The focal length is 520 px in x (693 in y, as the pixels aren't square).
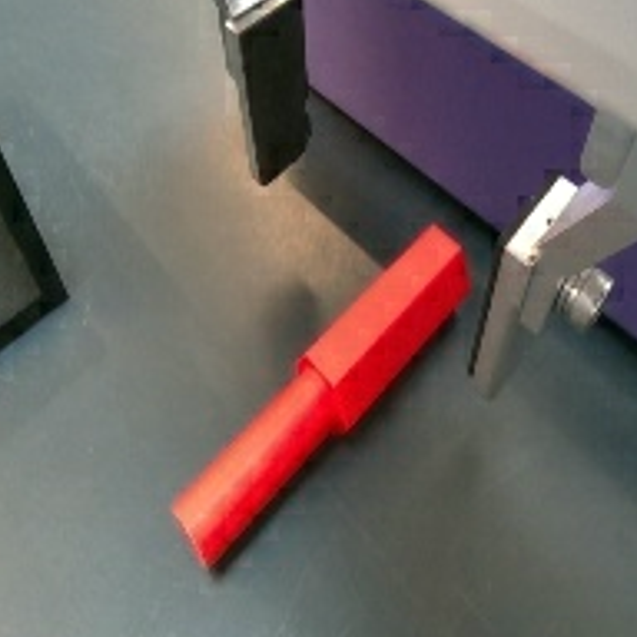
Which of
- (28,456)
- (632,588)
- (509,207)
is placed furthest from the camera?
(509,207)

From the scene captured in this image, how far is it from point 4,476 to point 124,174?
98mm

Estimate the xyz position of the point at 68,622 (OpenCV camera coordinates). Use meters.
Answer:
(-0.062, 0.057, 0.129)

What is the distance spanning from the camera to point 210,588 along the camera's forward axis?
13.1 centimetres

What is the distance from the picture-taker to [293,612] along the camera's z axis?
0.128 meters

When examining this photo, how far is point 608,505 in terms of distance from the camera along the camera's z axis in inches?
5.42

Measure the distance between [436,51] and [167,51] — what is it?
13.9cm

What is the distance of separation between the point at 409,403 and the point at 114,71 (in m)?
0.182

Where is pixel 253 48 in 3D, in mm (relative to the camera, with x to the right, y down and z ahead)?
(-18, -58, 152)

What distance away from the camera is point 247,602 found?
0.130m

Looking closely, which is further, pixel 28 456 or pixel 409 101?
pixel 409 101

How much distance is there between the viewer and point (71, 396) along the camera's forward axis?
0.528 ft

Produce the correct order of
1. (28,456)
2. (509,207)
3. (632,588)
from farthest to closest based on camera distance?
1. (509,207)
2. (28,456)
3. (632,588)

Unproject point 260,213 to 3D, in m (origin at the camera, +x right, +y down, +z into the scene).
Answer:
(-0.021, -0.029, 0.197)

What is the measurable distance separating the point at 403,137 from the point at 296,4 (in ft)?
0.199

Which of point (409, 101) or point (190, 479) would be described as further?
point (409, 101)

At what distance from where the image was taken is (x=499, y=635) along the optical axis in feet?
0.404

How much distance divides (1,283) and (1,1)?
161 mm

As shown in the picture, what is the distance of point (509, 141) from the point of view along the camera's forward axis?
164 millimetres

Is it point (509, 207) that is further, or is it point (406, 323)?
point (509, 207)

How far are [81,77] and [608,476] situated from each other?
0.244 m

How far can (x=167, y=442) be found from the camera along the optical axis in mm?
152

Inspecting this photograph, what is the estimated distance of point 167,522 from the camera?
14.0 cm
